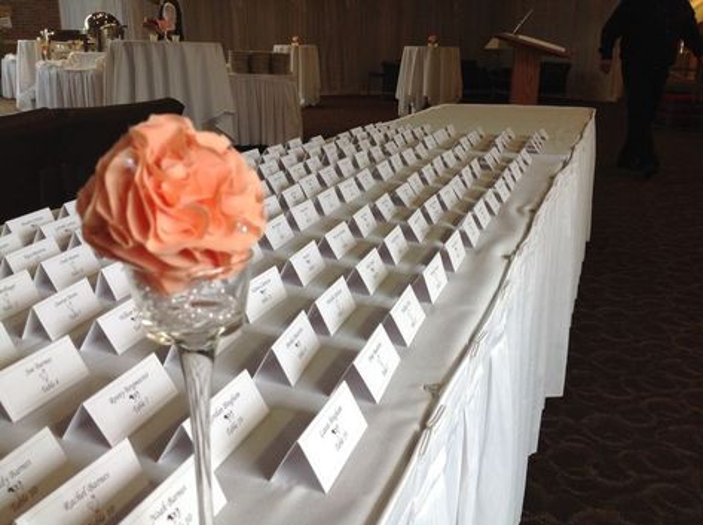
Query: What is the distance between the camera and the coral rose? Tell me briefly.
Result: The depth is 61.4cm.
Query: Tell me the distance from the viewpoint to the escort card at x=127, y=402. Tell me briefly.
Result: Close to 77.6cm.
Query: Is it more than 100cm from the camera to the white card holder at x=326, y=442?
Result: No.
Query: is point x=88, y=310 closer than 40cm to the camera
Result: No.
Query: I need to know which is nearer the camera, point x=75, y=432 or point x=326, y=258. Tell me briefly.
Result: That's point x=75, y=432.
